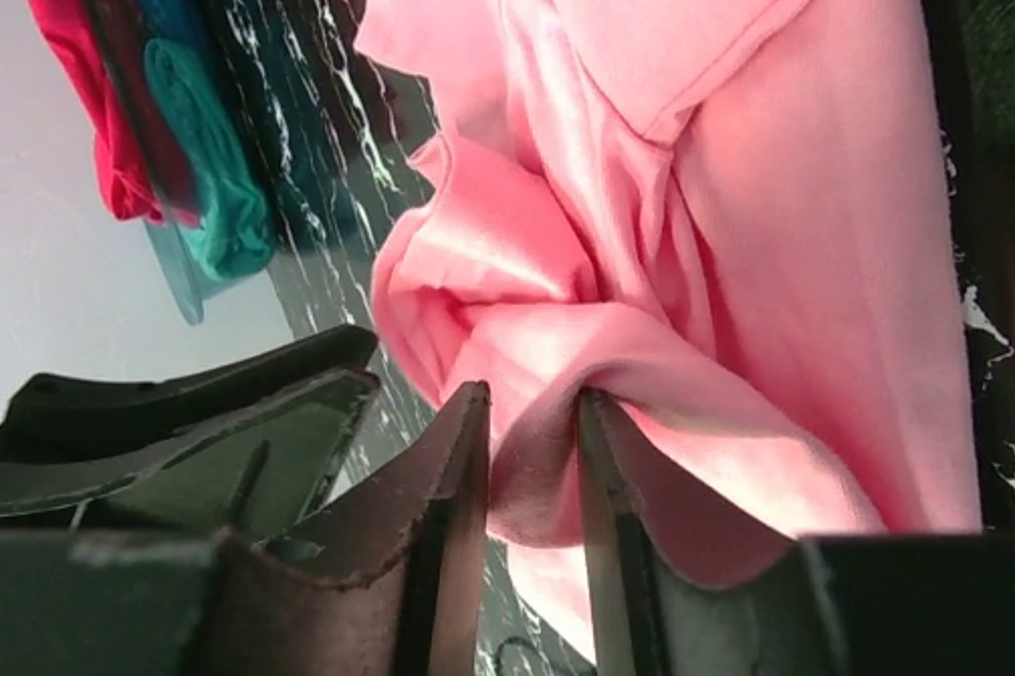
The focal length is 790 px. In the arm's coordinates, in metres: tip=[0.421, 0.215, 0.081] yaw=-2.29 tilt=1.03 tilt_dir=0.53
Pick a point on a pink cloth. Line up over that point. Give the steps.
Pink cloth: at (529, 436)
Going straight down, the gripper lands at: (648, 353)
Gap right in the image ≈ 0.005 m, ignoring height (the point only appears left of the landing spot because of the viewpoint)
Gap up in the image ≈ -0.003 m
Image right, in the arm's axes = (cos(yaw), sin(yaw)) = (cos(-2.29), sin(-2.29)) = (-0.659, -0.752)
Image up, in the arm's axes = (-sin(yaw), cos(yaw)) = (0.752, -0.659)
Move = gap right · image right + gap up · image up = 0.005 · (-0.659, -0.752) + (-0.003) · (0.752, -0.659) = (-0.006, -0.002) m
New position = tip + move = (0.421, 0.215) + (-0.006, -0.002) = (0.415, 0.213) m
Length of the move = √((-0.006)² + (-0.002)²) = 0.006 m
Lined up before moving (within 0.02 m)? 0.006 < 0.02, so yes
